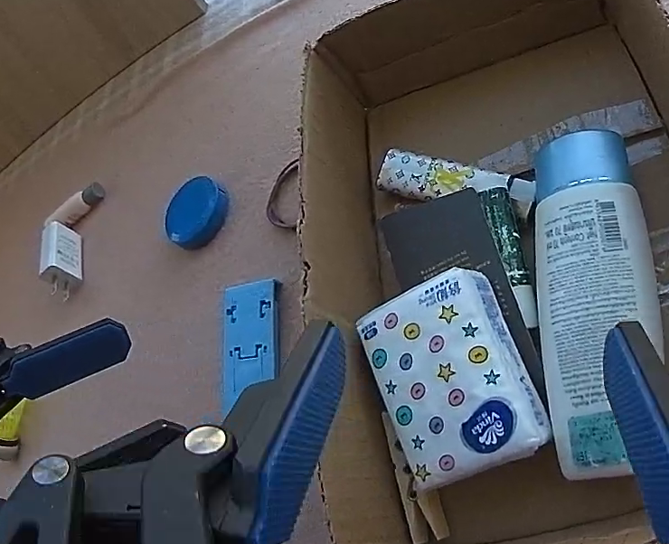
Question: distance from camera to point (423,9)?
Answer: roughly 0.26 m

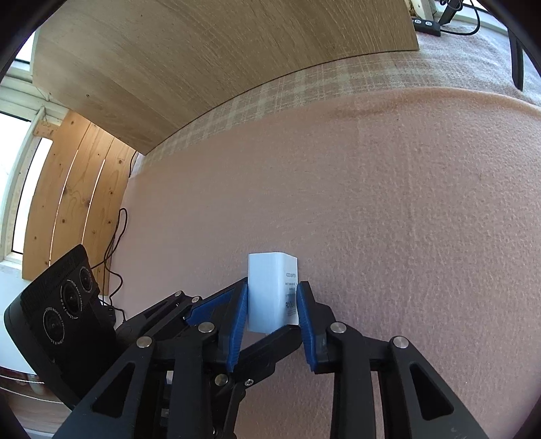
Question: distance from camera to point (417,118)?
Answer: roughly 0.10 m

